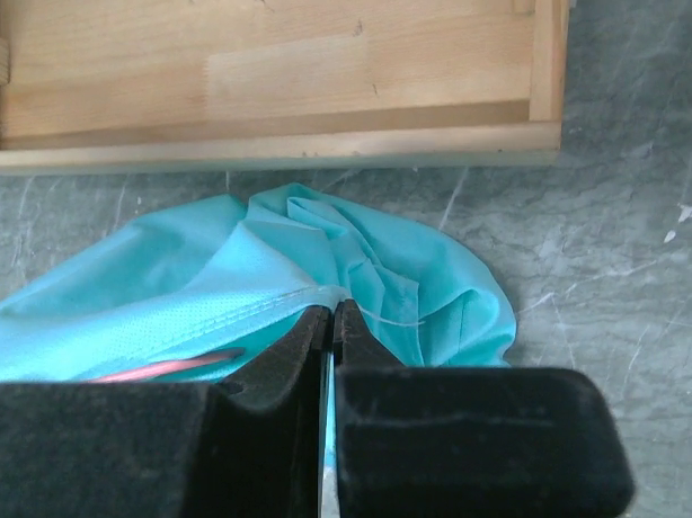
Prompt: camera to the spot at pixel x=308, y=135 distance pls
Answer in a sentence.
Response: The spot at pixel x=308, y=135 sits 28.5 cm from the camera.

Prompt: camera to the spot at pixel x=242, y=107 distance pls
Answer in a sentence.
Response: The spot at pixel x=242, y=107 sits 35.9 cm from the camera.

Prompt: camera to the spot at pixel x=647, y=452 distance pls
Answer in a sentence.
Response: The spot at pixel x=647, y=452 sits 26.4 cm from the camera.

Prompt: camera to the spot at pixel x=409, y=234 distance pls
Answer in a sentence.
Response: The spot at pixel x=409, y=234 sits 30.5 cm from the camera.

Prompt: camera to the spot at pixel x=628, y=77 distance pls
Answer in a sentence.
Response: The spot at pixel x=628, y=77 sits 25.9 cm from the camera.

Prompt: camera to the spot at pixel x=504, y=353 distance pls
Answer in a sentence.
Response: The spot at pixel x=504, y=353 sits 28.5 cm from the camera.

